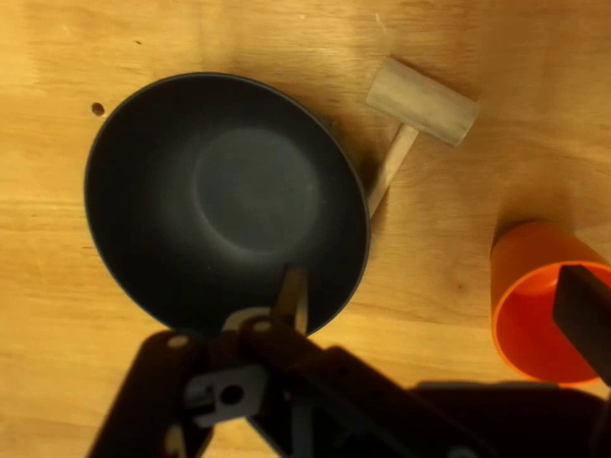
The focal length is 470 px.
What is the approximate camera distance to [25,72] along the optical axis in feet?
1.154

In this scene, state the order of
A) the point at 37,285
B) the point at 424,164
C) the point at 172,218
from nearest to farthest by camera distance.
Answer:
the point at 424,164
the point at 172,218
the point at 37,285

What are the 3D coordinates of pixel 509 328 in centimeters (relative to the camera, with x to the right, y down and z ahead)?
(12.4, 6.1, 27.4)

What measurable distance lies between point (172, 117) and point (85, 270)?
180mm

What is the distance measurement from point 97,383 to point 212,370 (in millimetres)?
404

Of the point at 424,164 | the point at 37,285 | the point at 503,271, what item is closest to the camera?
the point at 503,271

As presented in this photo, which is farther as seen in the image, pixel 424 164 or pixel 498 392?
pixel 424 164

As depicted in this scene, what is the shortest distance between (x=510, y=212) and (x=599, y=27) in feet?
0.401

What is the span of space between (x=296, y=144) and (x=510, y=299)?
0.177 meters

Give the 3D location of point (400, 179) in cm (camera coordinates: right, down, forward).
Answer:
(6.6, -3.4, 32.0)

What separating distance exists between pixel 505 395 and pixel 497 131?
24.0 cm

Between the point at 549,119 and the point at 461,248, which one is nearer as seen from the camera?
the point at 549,119

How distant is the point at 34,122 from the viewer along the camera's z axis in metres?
0.366

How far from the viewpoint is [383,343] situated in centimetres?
37.3

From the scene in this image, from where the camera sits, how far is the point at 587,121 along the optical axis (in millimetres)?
279

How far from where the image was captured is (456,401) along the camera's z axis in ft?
0.291

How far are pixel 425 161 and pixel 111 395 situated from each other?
14.40 inches

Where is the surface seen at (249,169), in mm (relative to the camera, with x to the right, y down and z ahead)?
(-39, -42, 335)

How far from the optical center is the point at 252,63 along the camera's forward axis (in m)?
0.312

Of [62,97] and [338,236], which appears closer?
[338,236]

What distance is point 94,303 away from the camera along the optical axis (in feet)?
1.379

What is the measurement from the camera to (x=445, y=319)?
1.155 feet

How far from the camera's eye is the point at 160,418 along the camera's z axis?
8.6 centimetres
